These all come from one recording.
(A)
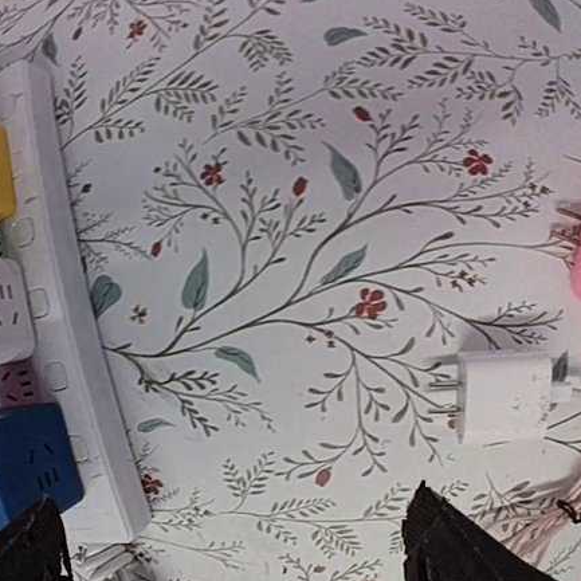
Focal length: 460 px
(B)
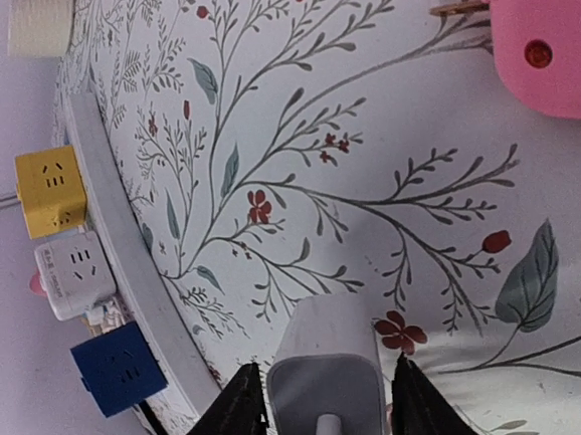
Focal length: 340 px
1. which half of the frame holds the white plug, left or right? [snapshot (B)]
left
